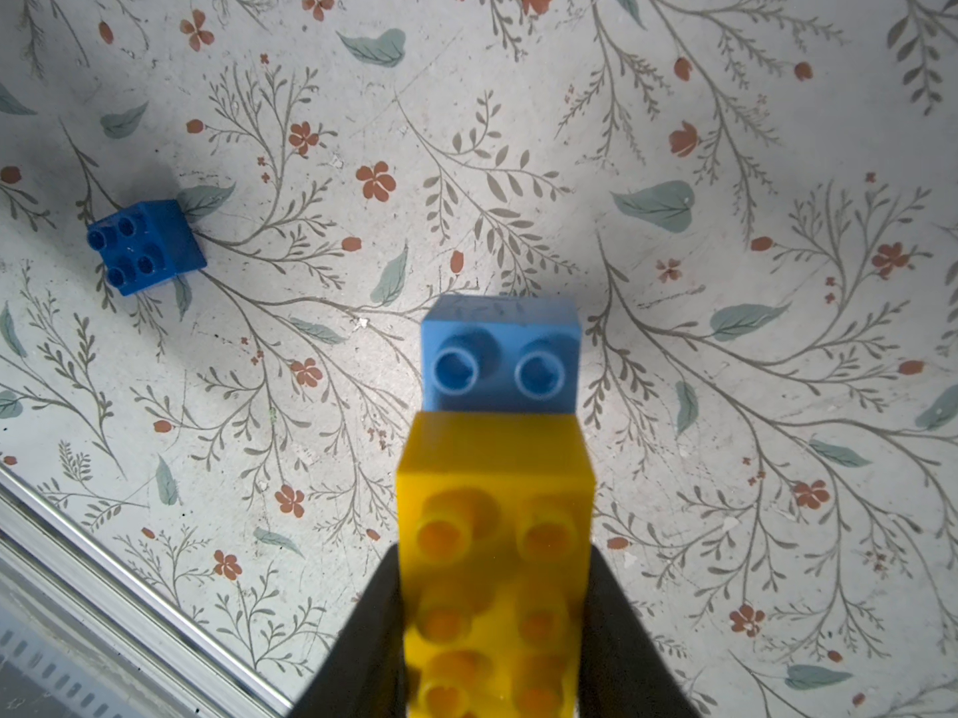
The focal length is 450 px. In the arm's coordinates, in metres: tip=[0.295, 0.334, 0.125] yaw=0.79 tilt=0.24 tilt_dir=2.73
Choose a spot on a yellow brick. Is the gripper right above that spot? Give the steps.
Yellow brick: pixel (493, 469)
Where the gripper would land: (500, 569)
Gap right in the picture ~ -0.001 m
Gap up in the picture ~ 0.030 m
Picture right, in the arm's axes = (cos(yaw), sin(yaw)) = (cos(0.79), sin(0.79)) = (0.704, 0.710)
Picture up, in the arm's axes = (-sin(yaw), cos(yaw)) = (-0.710, 0.704)
Move = gap right * picture right + gap up * picture up = -0.001 * (0.704, 0.710) + 0.030 * (-0.710, 0.704) = (-0.022, 0.020) m
Goal = tip + move = (0.295, 0.334) + (-0.022, 0.020) = (0.273, 0.354) m
Distance to move = sqrt((-0.022)**2 + 0.020**2) = 0.030 m
Lined up (within 0.02 m)? 0.030 >= 0.02, so no
